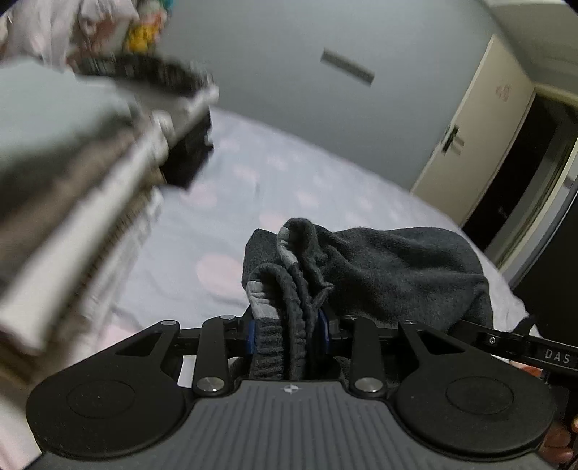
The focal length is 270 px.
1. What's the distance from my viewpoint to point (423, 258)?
162 mm
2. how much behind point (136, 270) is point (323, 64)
1407 mm
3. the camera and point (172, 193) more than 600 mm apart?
nope
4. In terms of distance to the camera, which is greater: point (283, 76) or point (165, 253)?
point (283, 76)
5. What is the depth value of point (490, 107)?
1748 mm
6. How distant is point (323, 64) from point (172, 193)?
1830 mm
